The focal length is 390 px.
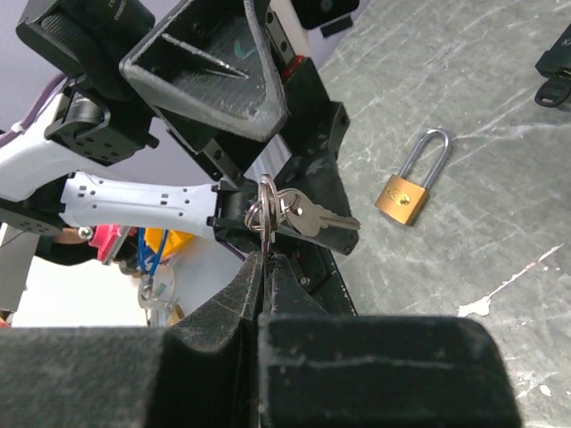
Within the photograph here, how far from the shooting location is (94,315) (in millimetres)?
2722

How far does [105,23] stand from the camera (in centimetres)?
22.7

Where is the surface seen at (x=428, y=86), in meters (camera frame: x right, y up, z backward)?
(0.181, 0.162, -0.488)

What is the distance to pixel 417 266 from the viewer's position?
42.4 cm

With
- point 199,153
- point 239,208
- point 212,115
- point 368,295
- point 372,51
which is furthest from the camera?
point 372,51

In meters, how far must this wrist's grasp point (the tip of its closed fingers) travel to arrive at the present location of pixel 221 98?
0.07

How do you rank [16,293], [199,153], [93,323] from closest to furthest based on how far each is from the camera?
[199,153] → [16,293] → [93,323]

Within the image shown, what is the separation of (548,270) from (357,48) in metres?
0.46

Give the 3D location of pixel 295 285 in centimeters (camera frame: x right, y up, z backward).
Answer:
(0.3, -2.0, -10.7)

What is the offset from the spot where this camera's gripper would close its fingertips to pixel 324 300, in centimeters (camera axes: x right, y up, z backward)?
(5.8, -9.8, -37.0)

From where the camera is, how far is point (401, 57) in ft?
1.78

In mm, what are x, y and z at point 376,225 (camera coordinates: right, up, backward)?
(115, -14, -488)

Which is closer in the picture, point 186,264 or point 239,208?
point 239,208

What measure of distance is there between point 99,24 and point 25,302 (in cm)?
293.0

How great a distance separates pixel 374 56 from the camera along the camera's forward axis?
59.1cm

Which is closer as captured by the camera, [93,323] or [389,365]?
[389,365]

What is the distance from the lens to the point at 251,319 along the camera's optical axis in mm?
82

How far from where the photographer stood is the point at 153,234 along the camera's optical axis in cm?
94.3

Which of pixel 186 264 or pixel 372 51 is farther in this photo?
pixel 186 264

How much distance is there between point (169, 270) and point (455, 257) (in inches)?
28.19

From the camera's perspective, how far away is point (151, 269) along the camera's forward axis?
0.92 m

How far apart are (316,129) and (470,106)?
25.5 cm

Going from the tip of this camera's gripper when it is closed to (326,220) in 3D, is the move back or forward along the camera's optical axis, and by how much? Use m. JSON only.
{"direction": "forward", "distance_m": 0.051}

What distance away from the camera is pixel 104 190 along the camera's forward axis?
0.49m

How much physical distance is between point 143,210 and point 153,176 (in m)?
0.34

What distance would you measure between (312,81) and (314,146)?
0.04 meters

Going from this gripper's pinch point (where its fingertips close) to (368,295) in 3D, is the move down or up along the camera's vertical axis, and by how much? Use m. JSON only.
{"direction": "down", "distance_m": 0.080}
